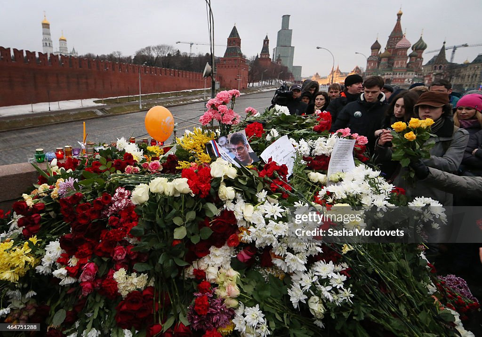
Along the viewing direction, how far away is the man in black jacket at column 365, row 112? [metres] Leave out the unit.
3.32

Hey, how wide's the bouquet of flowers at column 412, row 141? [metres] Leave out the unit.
0.25

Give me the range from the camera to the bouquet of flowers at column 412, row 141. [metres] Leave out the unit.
1.89

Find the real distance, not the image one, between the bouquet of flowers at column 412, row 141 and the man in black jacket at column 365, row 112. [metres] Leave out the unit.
1.52

